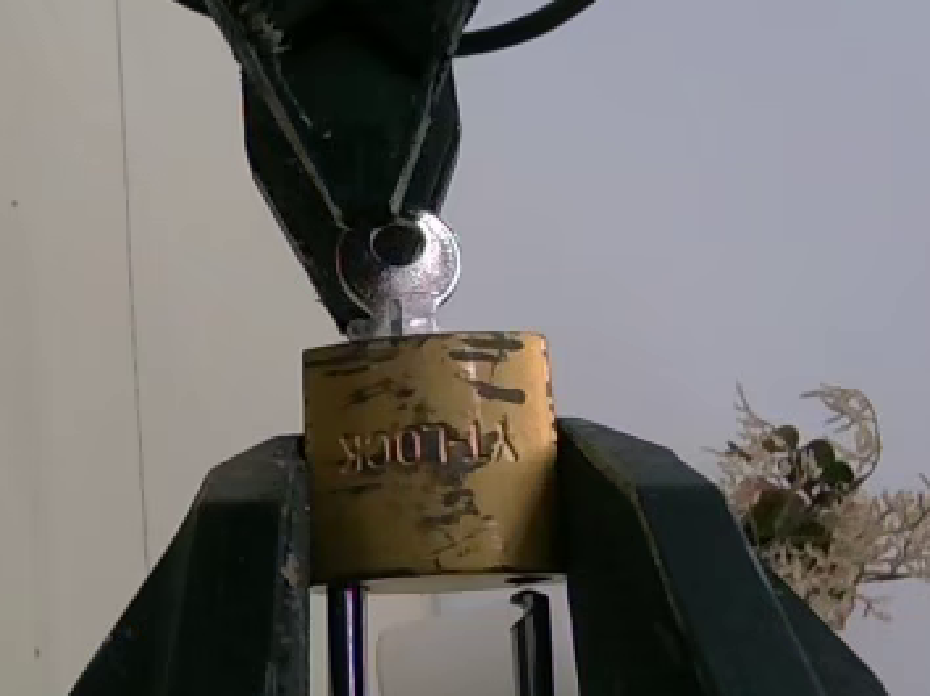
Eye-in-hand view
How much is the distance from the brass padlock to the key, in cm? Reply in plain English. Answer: The actual distance between the brass padlock and the key is close to 2.2 centimeters.
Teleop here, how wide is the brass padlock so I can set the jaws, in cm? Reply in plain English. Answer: In reality, the brass padlock is 2.3 centimeters wide.
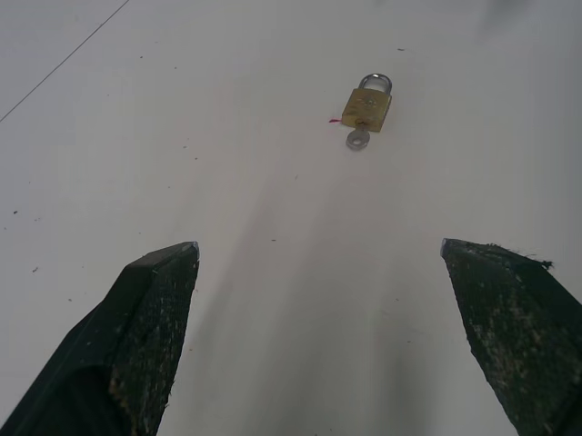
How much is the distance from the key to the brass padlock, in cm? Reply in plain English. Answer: The actual distance between the key and the brass padlock is close to 2.1 centimeters.
